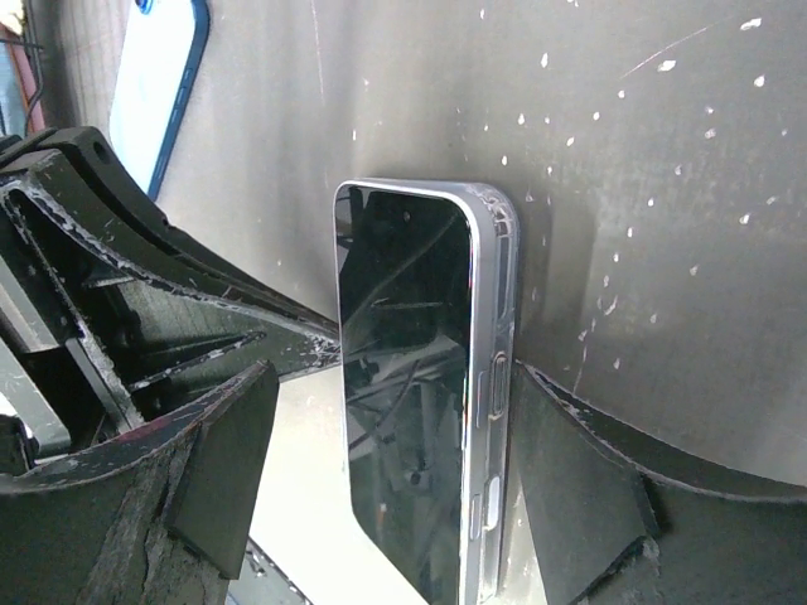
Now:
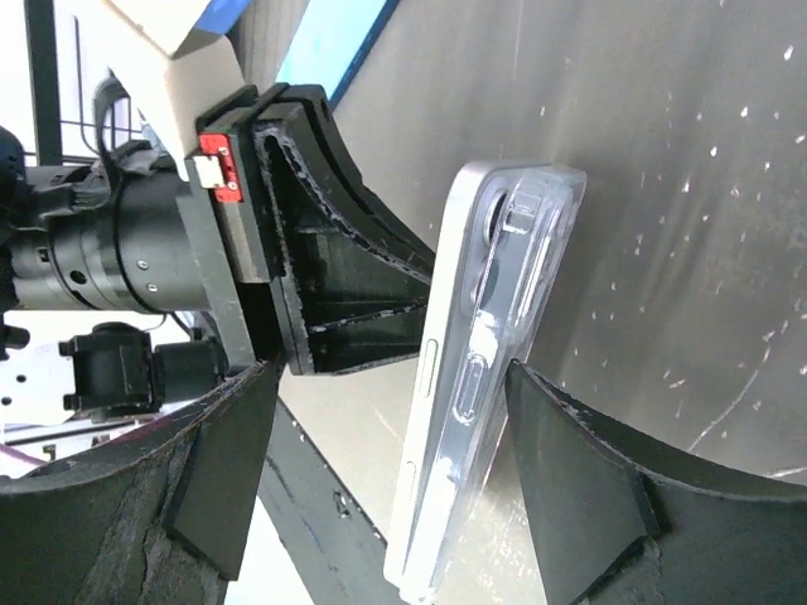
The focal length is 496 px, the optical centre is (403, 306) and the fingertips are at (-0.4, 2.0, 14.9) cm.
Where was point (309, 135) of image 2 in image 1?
[76, 182]
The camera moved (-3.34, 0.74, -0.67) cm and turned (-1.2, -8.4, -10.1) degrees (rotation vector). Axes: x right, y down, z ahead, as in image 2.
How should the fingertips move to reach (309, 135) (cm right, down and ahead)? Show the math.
Same point in image 1: (76, 182)
Lens distortion: small
Corrected for the turn = (76, 182) rotated by (1.2, 8.4, 10.1) degrees = (195, 135)
Disparity in x = 195 - 309 = -114 px
Pixels from centre = 195 - 403 = -208 px
Depth = (focal length * move right - pixels from centre * move ahead) / disparity = (496 * (-3.34) - (-208) * (-0.67)) / (-114) = (-1656.64 - 139.36) / (-114) = -1796 / (-114) = 15.8 cm
Right of the camera = (x - centre x) * depth / focal length = (309 - 403) * 15.8 / 496 = -3.0 cm
Down from the camera = (y - centre y) * depth / focal length = (135 - 306) * 15.8 / 496 = -5.4 cm
From the fingertips = (right, down, depth) - fingertips = (-3.0, -5.4, 15.8) - (-0.4, 2.0, 14.9) = (-2.6, -7.4, 0.9) cm
Would the fingertips close on that exact spot? no
